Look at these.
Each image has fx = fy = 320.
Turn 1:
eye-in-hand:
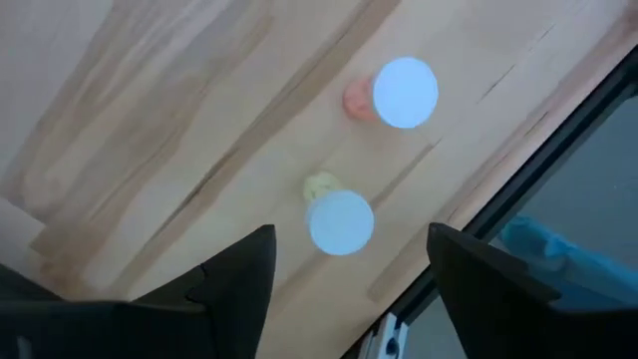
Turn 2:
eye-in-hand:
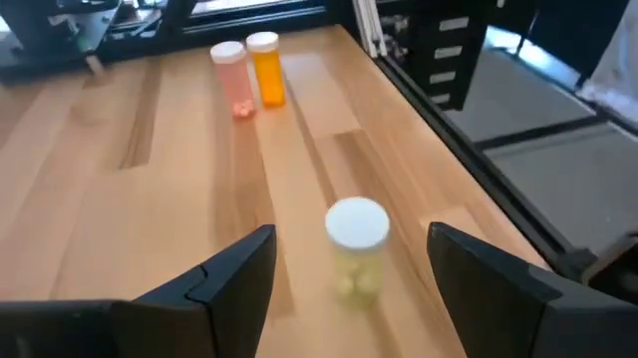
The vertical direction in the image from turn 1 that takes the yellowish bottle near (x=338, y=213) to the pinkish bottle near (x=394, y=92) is up.
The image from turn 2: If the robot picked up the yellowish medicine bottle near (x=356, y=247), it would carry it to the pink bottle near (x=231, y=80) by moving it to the left in the frame.
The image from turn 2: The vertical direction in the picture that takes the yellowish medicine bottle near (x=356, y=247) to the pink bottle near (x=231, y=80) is up.
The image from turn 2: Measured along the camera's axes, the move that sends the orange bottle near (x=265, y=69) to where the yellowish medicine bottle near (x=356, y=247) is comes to 0.062 m to the right, 0.123 m down and 0.154 m back.
